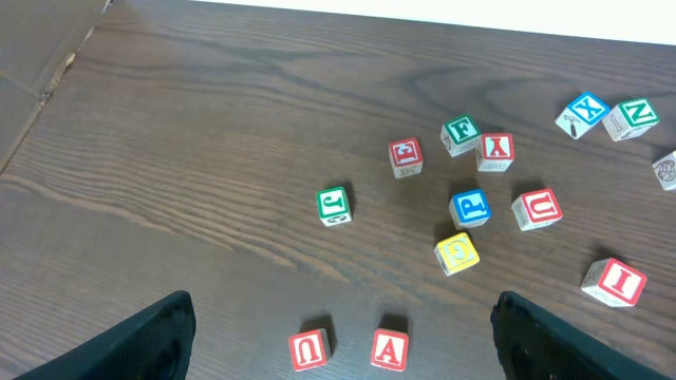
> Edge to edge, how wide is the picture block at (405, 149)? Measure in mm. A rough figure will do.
32
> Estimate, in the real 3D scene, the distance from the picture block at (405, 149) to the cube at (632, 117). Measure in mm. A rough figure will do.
226
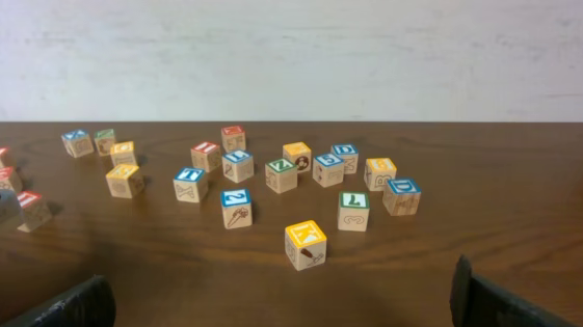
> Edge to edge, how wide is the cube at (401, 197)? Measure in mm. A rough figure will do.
39
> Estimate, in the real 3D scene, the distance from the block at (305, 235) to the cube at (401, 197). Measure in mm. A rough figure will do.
128
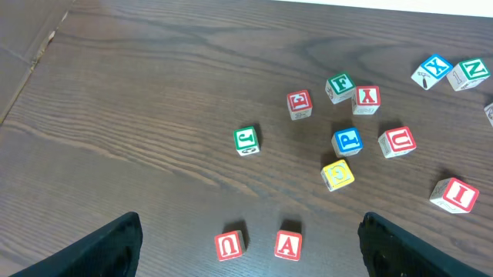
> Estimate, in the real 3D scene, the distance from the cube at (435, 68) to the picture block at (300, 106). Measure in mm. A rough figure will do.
190
